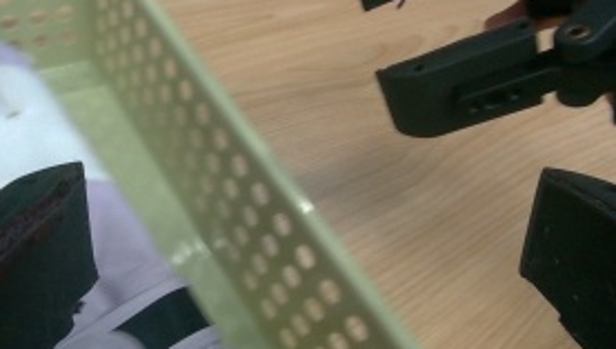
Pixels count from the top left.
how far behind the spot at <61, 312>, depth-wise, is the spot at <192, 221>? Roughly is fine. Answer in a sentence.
From the viewpoint, the spot at <192, 221> is farther than the spot at <61, 312> by approximately 7 inches.
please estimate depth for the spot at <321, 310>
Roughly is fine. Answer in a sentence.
Measured from the camera, the spot at <321, 310> is 7 inches away.
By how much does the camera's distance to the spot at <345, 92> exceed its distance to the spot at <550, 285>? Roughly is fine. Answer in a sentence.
The front-to-back separation from the spot at <550, 285> back to the spot at <345, 92> is 10 inches.
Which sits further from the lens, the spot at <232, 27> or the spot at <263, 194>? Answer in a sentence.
Of the spot at <263, 194> and the spot at <232, 27>, the camera is farther from the spot at <232, 27>.
